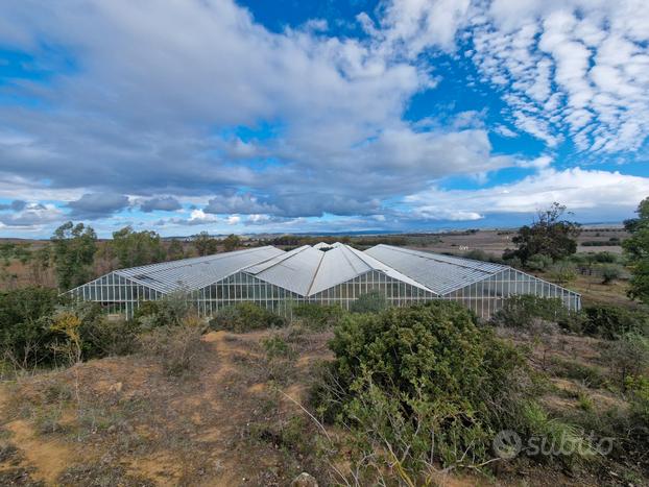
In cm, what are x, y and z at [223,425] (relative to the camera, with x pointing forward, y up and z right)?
(506, -297, -164)

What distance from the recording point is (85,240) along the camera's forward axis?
2770cm

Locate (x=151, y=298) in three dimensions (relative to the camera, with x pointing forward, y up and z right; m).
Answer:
(17.75, -3.16, -9.85)

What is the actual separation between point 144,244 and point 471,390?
40124 millimetres

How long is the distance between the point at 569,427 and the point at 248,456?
4.36 meters

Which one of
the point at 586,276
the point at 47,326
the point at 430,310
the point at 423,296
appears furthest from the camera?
the point at 586,276

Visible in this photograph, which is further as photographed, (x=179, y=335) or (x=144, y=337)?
(x=144, y=337)

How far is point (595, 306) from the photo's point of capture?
15586 millimetres

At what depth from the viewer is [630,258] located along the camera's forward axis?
20.3 metres

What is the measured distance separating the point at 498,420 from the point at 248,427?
12.2 ft

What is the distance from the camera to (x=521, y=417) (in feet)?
14.1

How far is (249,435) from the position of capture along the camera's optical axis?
4734 mm

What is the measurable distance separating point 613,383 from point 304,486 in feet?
24.6

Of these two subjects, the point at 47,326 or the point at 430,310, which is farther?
the point at 47,326

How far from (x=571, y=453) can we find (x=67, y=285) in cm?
3420

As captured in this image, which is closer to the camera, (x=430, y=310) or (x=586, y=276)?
(x=430, y=310)

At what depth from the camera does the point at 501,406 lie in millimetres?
4512

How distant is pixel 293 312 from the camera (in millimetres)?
15617

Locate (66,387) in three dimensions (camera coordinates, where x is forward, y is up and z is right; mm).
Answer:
(5883, -2723, -4884)

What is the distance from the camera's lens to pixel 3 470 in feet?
12.5

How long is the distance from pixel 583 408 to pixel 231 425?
19.9 feet

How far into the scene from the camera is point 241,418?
207 inches

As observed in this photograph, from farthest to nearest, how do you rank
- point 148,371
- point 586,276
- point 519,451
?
1. point 586,276
2. point 148,371
3. point 519,451
